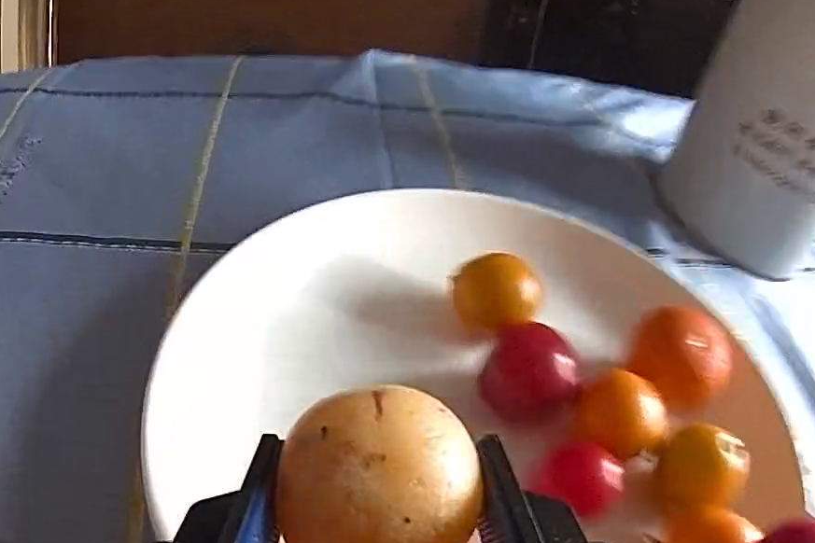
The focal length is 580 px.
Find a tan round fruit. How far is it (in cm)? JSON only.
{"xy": [378, 472], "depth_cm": 9.6}
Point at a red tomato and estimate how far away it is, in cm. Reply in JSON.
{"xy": [528, 375], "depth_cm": 19.9}
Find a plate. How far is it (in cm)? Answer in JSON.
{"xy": [331, 299], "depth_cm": 24.3}
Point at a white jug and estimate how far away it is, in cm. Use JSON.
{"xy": [798, 85], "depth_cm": 26.7}
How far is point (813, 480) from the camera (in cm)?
22.3
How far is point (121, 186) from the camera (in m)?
0.297
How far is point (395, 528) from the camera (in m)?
0.094
